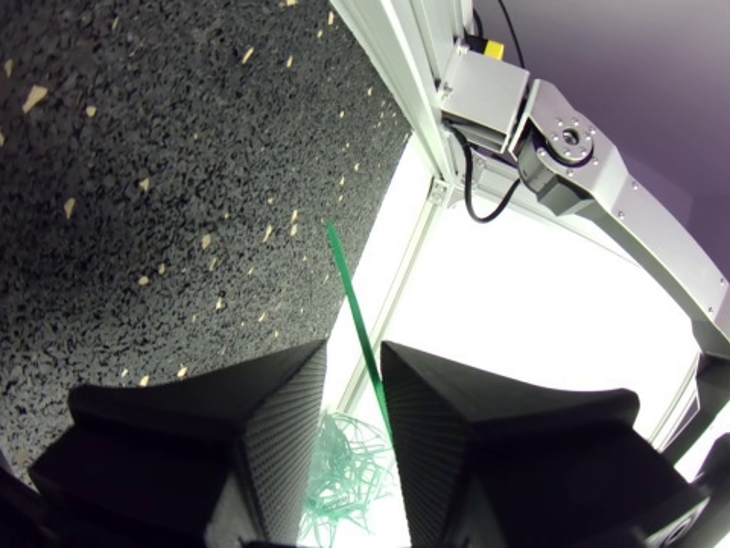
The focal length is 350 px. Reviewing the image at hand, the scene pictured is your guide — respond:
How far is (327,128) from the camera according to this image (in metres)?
0.152

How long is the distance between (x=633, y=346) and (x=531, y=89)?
0.653 metres

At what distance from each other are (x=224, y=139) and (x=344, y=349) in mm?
419

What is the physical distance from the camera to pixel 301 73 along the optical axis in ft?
0.371

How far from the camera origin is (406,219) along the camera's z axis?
52.0cm

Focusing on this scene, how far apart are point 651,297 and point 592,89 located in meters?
1.430

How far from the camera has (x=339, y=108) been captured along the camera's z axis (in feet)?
0.500

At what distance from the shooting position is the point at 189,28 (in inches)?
2.40

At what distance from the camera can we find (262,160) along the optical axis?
11.9 centimetres

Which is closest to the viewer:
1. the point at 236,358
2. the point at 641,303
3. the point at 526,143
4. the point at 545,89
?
the point at 236,358

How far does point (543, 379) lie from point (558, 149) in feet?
1.923

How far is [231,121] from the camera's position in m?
0.094

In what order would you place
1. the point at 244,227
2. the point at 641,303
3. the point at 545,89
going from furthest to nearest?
the point at 641,303 → the point at 545,89 → the point at 244,227

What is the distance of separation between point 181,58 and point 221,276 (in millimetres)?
82

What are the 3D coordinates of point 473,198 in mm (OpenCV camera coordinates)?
(203, -139, 612)

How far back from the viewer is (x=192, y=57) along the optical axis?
0.067 meters

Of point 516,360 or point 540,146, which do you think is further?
point 516,360

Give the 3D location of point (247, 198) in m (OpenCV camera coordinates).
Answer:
(-0.044, -0.028, 0.121)

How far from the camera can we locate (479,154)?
1.864ft

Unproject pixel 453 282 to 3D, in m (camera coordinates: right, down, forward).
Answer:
(0.176, 0.017, 0.672)

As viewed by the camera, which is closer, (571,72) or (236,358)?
(236,358)

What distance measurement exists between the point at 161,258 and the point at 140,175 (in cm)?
2.9

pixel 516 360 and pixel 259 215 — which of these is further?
pixel 516 360
